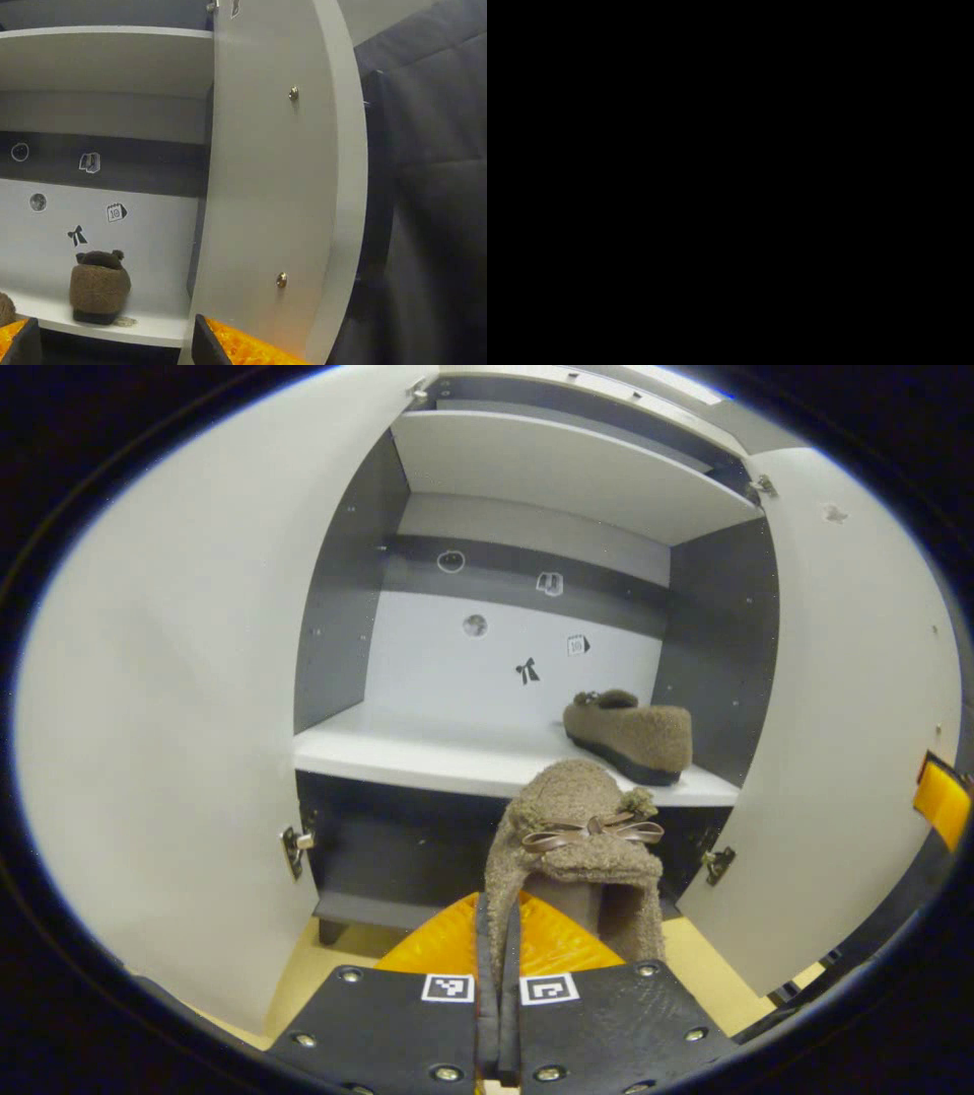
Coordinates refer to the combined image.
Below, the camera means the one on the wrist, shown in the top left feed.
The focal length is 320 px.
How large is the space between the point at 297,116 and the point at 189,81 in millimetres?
497

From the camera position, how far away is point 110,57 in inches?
18.41

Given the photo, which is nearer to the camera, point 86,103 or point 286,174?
point 286,174

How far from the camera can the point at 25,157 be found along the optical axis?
1.884 ft

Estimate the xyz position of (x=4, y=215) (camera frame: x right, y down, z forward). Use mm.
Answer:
(-525, 86, 545)

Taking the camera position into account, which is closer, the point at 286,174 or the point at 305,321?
the point at 305,321

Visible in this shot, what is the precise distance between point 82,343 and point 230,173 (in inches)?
22.33

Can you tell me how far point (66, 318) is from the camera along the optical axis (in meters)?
0.33

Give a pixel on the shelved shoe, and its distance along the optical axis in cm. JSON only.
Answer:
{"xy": [100, 286], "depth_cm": 34.1}

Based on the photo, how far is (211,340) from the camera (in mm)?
124

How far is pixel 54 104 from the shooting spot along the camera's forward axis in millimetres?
603

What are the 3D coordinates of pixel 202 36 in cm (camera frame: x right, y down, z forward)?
(-4.2, -24.4, 42.1)

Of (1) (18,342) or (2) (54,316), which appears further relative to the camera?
(2) (54,316)

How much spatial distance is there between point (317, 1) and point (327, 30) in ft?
0.07

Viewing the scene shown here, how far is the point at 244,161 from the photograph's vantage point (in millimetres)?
240

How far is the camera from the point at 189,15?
23.03 inches

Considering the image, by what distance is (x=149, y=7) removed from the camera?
0.54 meters

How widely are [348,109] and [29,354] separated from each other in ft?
0.60
